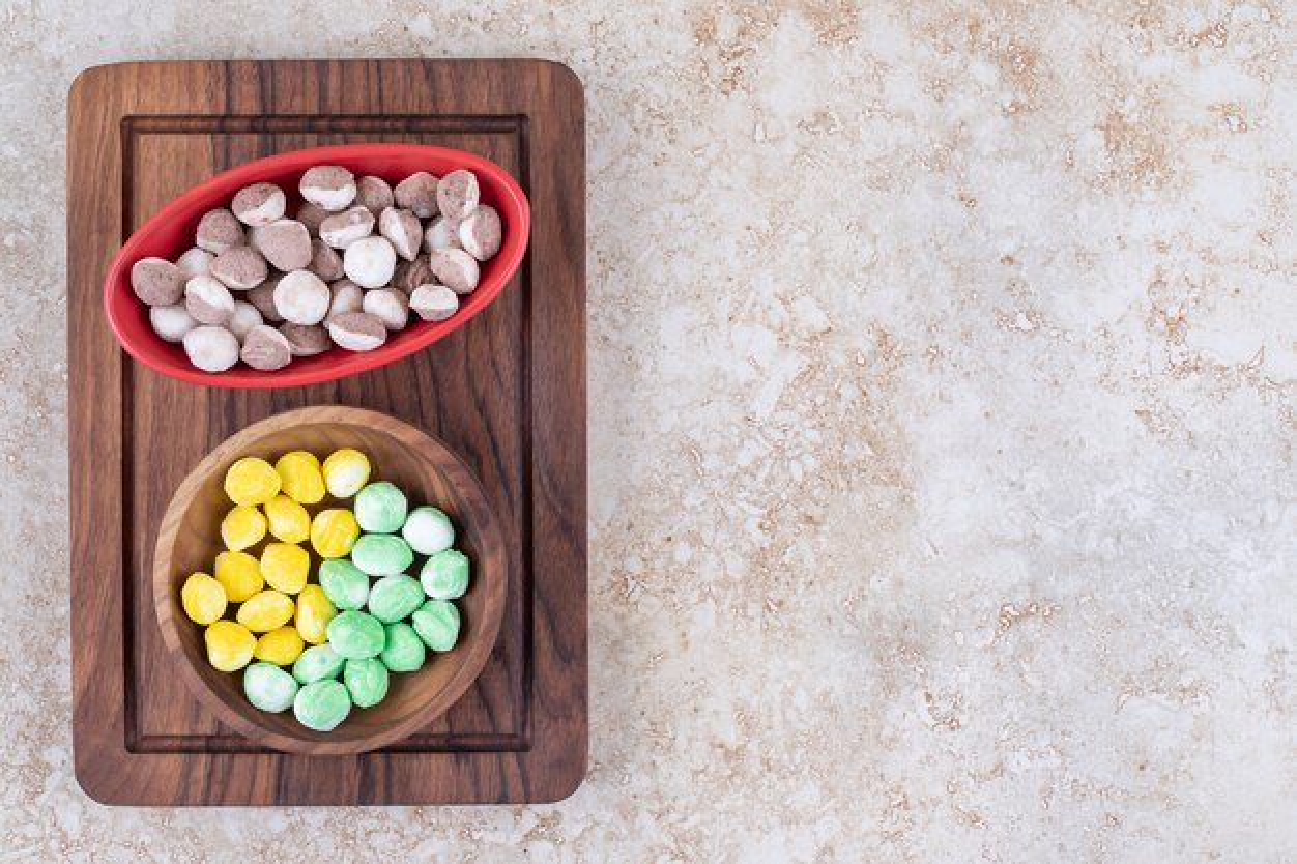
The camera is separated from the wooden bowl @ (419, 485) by 76.4 centimetres.
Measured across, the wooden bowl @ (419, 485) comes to 14.2 centimetres.
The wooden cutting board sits 77.2 centimetres from the camera.
